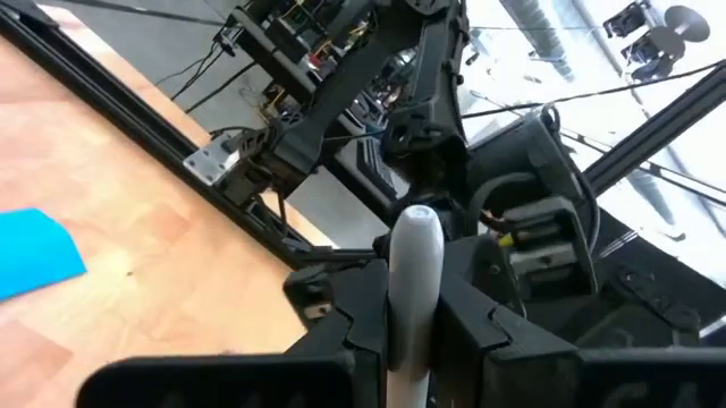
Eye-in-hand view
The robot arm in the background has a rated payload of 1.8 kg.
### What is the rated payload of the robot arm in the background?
The robot arm's rated payload is 1.8 kg.

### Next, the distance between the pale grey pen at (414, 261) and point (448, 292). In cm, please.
~1.2 cm

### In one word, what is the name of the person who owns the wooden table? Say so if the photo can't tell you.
Unknown

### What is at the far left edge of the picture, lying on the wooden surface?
A flat-looking bright blue object

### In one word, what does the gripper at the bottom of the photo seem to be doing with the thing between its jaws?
Holding

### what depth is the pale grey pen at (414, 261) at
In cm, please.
~7.5 cm

